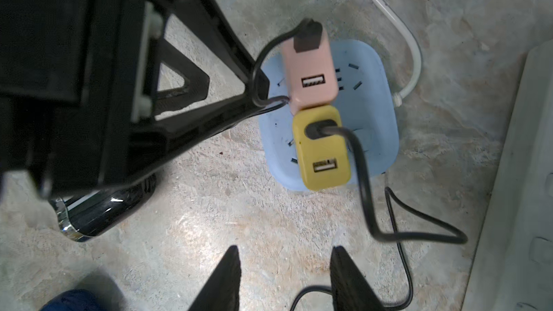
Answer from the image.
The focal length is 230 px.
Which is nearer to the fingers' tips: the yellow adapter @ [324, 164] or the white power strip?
yellow adapter
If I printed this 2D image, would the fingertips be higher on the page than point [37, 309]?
yes
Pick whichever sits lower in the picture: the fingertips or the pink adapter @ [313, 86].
the fingertips
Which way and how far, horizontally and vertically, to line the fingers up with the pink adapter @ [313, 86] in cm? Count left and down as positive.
(-1.6, -5.3)
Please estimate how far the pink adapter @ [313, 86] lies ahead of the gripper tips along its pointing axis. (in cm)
5.4
